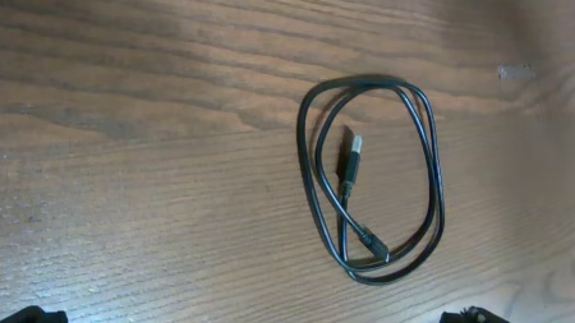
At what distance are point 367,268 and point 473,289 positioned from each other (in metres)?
0.146

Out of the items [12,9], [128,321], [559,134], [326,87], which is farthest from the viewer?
[559,134]

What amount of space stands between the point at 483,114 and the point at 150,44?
1.072 ft

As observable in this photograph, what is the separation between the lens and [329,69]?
0.975 feet

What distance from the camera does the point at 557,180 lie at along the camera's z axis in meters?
0.506

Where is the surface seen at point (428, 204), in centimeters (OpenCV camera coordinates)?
(11.7, 3.7, 35.5)

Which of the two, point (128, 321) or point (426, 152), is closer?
point (128, 321)

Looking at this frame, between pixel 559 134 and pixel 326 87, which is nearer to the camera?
pixel 326 87

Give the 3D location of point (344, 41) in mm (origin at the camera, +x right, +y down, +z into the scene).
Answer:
(40, -86, 308)

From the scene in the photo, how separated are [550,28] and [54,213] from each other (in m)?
0.559

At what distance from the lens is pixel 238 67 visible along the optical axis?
25.2 centimetres

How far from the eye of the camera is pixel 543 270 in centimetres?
47.5

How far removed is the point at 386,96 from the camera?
0.332m

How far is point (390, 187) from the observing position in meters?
0.328

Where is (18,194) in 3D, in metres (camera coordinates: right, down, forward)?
(-0.121, 0.015, 0.176)

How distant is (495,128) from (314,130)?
23.5cm

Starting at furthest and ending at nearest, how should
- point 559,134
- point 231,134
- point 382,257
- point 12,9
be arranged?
point 559,134
point 382,257
point 231,134
point 12,9

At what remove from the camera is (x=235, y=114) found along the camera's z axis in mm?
248

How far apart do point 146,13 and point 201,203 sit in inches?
4.18

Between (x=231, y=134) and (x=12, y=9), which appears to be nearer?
(x=12, y=9)

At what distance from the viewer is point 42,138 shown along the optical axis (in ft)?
0.604

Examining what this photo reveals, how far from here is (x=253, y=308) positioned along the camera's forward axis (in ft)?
0.808

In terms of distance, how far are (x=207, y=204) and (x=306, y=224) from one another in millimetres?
73
